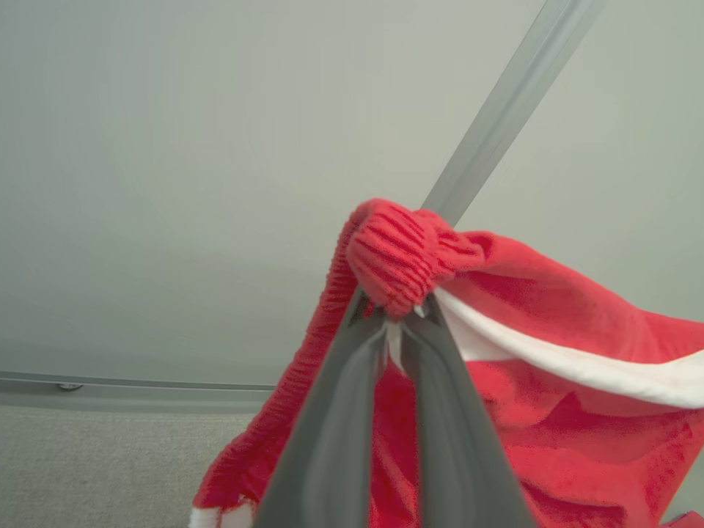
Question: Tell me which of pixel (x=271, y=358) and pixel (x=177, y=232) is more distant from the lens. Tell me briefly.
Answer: Farther: pixel (x=271, y=358)

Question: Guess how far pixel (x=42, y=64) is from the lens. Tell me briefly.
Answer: I'd say 34.7 centimeters.

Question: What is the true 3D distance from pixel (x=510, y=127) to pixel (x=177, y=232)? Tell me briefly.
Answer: Close to 46.8 centimeters.

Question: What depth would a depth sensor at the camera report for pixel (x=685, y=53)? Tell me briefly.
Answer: Roughly 44.3 centimeters from the viewpoint.

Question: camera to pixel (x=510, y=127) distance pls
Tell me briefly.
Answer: 46.9 centimeters from the camera.

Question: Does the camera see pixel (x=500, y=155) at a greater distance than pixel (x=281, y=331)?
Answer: no

